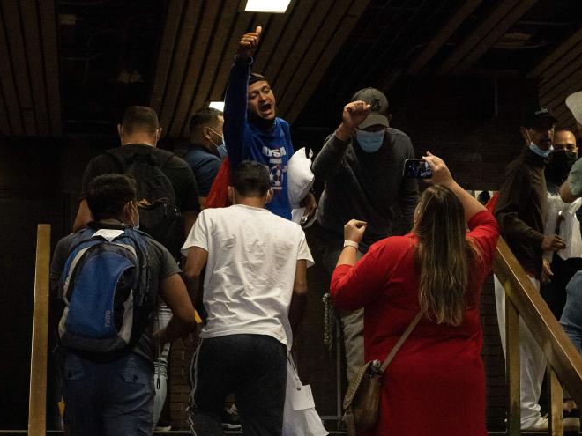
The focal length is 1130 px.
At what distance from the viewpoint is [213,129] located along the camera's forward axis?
6510mm

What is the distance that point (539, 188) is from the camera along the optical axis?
6711 millimetres

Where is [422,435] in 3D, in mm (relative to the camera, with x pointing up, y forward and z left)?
(-783, 4076, -474)

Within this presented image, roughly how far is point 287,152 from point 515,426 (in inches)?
68.2

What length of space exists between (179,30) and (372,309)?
503 centimetres

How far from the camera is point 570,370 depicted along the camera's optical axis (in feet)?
16.0

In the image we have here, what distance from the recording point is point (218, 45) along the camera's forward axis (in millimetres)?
9105

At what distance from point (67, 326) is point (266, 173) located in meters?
1.18

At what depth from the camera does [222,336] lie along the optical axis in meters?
4.51

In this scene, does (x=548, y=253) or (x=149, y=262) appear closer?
(x=149, y=262)

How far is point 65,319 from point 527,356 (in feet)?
10.0

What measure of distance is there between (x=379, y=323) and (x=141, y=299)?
910 mm

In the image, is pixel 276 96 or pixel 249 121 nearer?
pixel 249 121

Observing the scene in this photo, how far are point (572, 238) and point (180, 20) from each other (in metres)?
3.48

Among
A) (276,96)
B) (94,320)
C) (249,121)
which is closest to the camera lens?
(94,320)

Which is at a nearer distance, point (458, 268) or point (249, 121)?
point (458, 268)

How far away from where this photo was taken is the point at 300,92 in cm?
1059

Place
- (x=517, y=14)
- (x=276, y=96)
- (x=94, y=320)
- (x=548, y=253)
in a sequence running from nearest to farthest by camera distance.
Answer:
(x=94, y=320)
(x=548, y=253)
(x=517, y=14)
(x=276, y=96)

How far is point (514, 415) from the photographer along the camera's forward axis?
5443mm

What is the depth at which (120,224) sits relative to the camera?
4.49 metres

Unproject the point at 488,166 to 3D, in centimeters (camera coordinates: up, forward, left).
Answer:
(47, 1015, -177)

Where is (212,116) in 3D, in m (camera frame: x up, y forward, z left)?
(0.59, 6.56, 0.46)

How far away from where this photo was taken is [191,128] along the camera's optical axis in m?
6.57
